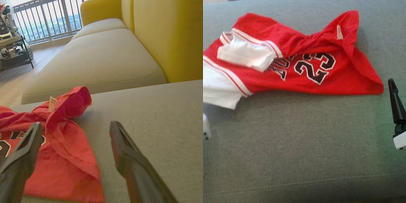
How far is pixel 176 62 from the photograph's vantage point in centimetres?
51.8

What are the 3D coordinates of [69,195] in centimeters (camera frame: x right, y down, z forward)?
(-3.4, 10.2, 18.2)

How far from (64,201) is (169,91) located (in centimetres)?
28.0

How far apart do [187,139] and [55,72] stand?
0.547 metres

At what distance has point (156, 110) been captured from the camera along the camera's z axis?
0.302 m

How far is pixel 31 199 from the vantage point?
0.183 metres

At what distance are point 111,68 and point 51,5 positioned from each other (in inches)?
110.14

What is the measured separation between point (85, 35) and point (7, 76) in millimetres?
1231

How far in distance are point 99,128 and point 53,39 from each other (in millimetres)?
3112

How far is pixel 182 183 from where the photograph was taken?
0.599 feet

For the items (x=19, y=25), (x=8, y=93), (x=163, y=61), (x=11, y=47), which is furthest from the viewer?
(x=19, y=25)

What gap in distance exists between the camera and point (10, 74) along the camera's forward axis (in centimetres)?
198.3

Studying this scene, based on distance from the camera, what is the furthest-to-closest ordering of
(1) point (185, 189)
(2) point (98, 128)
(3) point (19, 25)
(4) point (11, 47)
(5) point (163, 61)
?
(3) point (19, 25) → (4) point (11, 47) → (5) point (163, 61) → (2) point (98, 128) → (1) point (185, 189)

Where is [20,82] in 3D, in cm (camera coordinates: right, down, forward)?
(-83.4, -19.5, 165.8)

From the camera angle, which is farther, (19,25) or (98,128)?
(19,25)

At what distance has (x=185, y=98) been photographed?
326 millimetres

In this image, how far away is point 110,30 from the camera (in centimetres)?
122.3

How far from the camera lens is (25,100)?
2.006 feet

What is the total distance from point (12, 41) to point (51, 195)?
198.8 centimetres

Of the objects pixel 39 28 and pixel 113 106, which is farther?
pixel 39 28

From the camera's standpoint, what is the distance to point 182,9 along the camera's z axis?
446 mm

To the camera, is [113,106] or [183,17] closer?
[113,106]

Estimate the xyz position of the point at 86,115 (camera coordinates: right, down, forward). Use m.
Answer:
(-0.027, 0.027, 0.321)
